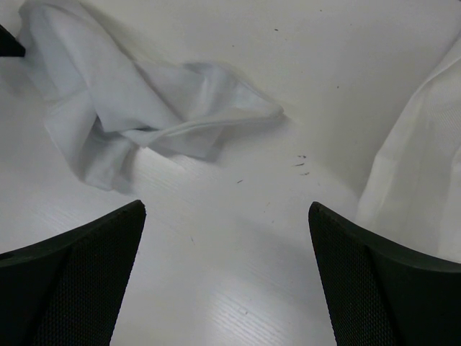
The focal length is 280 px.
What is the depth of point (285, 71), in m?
0.371
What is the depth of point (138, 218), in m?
0.140
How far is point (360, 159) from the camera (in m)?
0.369
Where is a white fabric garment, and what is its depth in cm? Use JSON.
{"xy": [114, 104], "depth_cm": 30.3}
